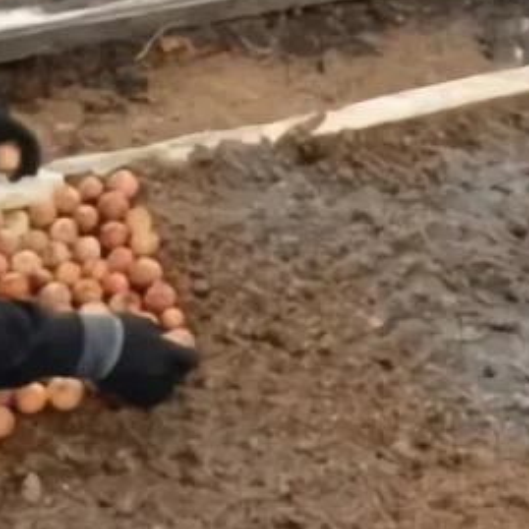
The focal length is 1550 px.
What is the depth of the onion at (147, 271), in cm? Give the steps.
Opposite edges: (127, 274), (164, 274)
Actual size ≈ 4.2 cm
Size in the image = 164 − 127 = 37 px
Depth = focal length × actual size / size in the image = 1550 × 4.2 / 37 = 175.9 cm
